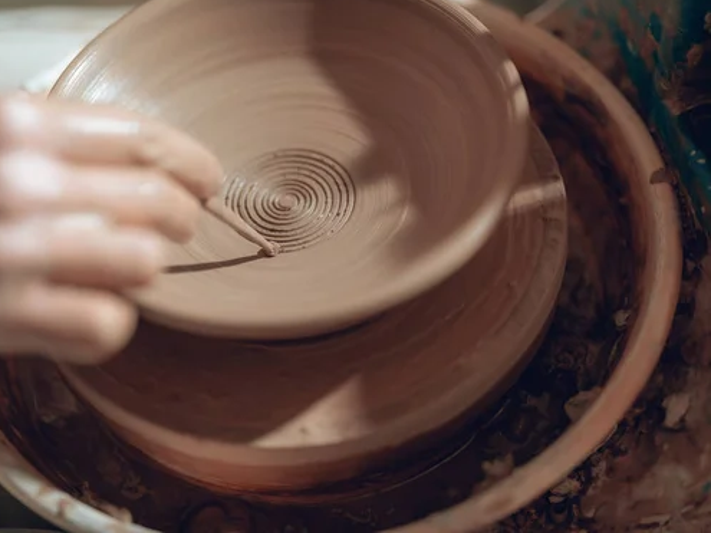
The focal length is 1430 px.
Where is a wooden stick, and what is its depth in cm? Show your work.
Pixel: (240, 226)
Edge pixels: (206, 200), (277, 253)
Size in pixels = √((277 - 206)² + (253 - 200)²) = 89 px
True size ≈ 3.9 cm
Distance from the camera = focal length · true size / size in pixels = 1430 · 3.9 / 89 = 62.7 cm
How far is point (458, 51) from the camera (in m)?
0.654
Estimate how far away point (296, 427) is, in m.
0.613
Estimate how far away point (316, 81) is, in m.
0.711
